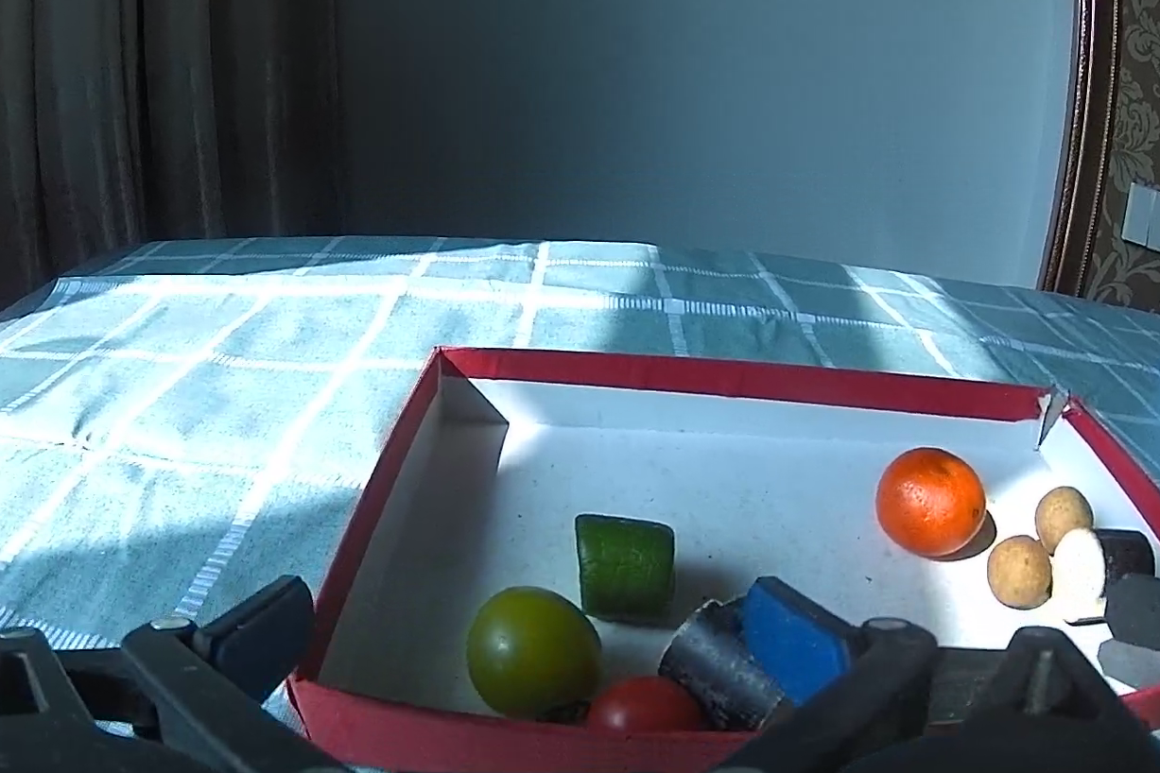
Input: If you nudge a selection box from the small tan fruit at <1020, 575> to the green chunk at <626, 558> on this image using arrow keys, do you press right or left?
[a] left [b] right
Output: a
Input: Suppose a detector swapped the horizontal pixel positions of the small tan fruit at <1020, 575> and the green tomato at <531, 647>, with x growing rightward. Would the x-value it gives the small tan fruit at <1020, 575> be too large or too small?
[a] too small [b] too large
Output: a
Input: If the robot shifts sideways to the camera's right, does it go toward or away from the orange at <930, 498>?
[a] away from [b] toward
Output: b
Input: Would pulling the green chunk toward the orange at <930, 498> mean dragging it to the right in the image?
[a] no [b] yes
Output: b
